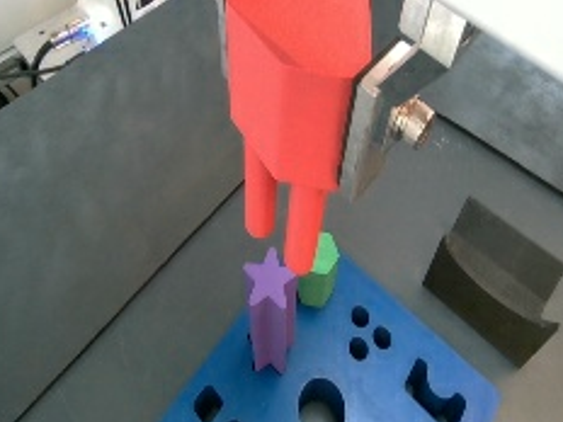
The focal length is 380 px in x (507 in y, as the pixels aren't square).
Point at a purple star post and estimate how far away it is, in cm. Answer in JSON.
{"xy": [270, 287], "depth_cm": 29.8}
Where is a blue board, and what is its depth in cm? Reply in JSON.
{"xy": [411, 415], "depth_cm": 34.5}
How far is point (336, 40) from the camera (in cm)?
12.6
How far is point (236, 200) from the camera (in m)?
0.536
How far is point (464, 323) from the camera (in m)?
0.442
